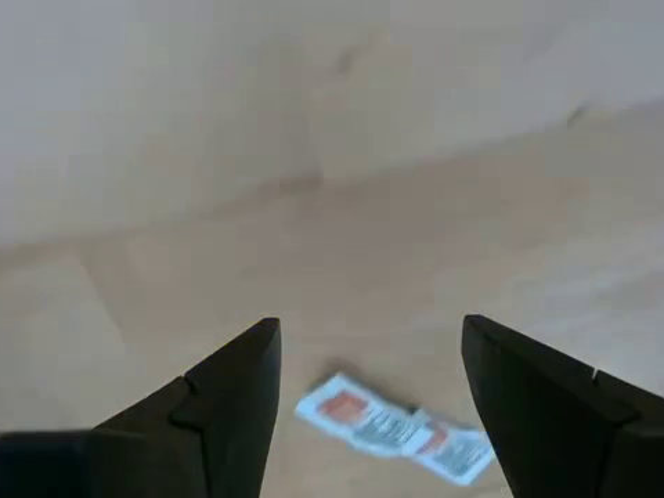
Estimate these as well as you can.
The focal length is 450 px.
- Find the depth of point (96, 105). [mm]
= 138
- Tell which is farther away: point (364, 462) or point (22, 352).
= point (364, 462)
- What's nearer the camera in this picture, point (233, 464) or point (364, 381)?
= point (233, 464)
- Estimate the camera's range to point (457, 339). [mm]
= 195
- From the camera, how far is point (520, 159)? [mm]
= 162
